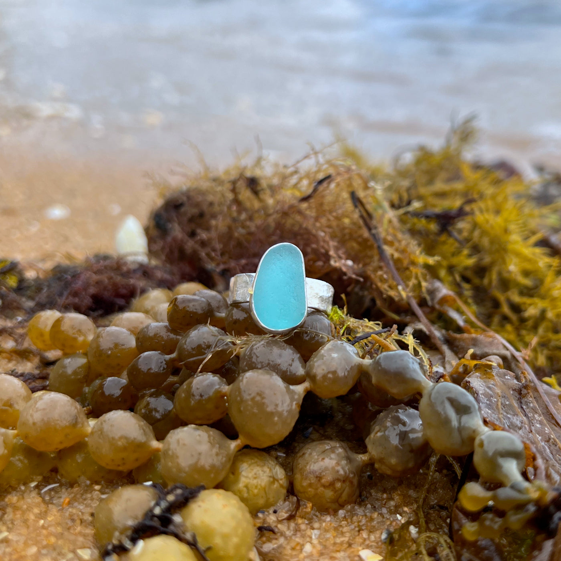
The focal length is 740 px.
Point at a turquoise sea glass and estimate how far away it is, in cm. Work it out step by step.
Pixel: (280, 289)
Edge pixels: (276, 330), (284, 243)
Apparent span = √((284 - 276)² + (330 - 243)²) = 87 px
Actual span ≈ 1.7 cm
Distance = focal length · actual span / apparent span = 740 · 1.7 / 87 = 14.5 cm
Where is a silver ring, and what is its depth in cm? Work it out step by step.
Pixel: (309, 289)
Edge pixels: (231, 284), (332, 297)
Apparent span = √((332 - 231)² + (297 - 284)²) = 102 px
Actual span ≈ 2.0 cm
Distance = focal length · actual span / apparent span = 740 · 2.0 / 102 = 14.5 cm
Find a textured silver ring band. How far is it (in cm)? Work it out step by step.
Pixel: (312, 291)
Edge pixels: (231, 286), (332, 296)
Apparent span = √((332 - 231)² + (296 - 286)²) = 101 px
Actual span ≈ 2.0 cm
Distance = focal length · actual span / apparent span = 740 · 2.0 / 101 = 14.7 cm
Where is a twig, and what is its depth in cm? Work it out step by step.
Pixel: (396, 275)
Edge pixels: (350, 194), (446, 360)
Apparent span = √((446 - 350)² + (360 - 194)²) = 192 px
Actual span ≈ 4.7 cm
Distance = focal length · actual span / apparent span = 740 · 4.7 / 192 = 18.1 cm
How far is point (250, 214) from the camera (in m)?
0.217
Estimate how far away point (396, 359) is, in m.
0.127
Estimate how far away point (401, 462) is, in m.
0.129
